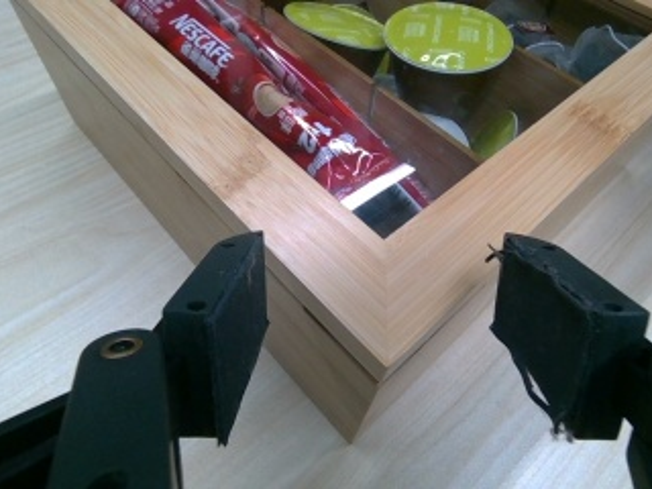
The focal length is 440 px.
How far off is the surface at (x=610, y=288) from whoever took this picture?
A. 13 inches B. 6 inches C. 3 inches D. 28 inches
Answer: C
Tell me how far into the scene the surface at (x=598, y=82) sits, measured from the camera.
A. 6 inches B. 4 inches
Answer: A
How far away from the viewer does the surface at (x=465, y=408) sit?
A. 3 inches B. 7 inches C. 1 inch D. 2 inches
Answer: B
